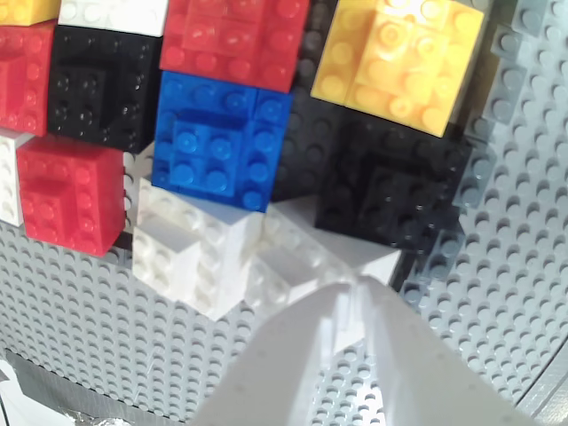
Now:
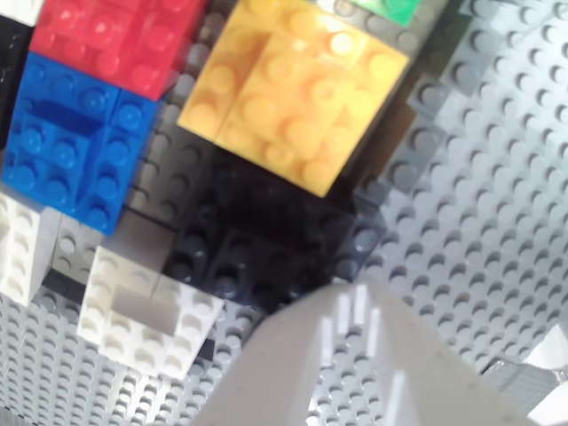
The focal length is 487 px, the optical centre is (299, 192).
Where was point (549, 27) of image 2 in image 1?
out of view
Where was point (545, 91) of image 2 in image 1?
out of view
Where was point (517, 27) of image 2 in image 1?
out of view
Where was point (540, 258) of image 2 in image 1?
out of view
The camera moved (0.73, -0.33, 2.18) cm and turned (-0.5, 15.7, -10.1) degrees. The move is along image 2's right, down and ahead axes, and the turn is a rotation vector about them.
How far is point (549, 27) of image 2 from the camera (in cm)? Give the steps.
Match in image 1: out of view, so can't triangulate
Depth ≈ 9.9 cm
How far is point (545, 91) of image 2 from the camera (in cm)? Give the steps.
Match in image 1: out of view, so can't triangulate
Depth ≈ 10.5 cm
